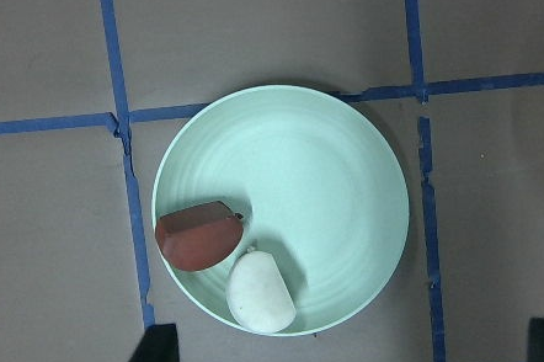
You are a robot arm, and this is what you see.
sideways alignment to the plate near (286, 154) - 3.0 cm to the left
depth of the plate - 46.1 cm
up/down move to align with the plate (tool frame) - 0.6 cm up
